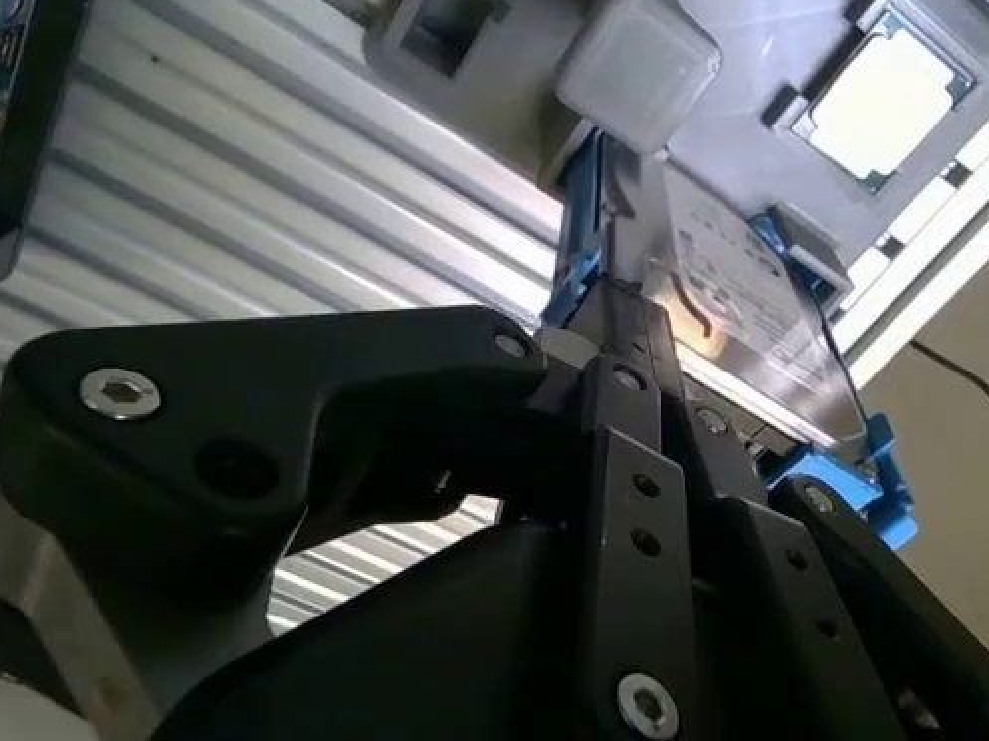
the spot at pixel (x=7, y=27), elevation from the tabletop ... 2.7 cm.
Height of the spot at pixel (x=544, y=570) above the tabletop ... 25.3 cm.
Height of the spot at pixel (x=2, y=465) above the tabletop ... 26.1 cm.
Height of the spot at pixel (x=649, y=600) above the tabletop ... 26.1 cm.
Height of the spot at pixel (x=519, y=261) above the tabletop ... 0.0 cm.
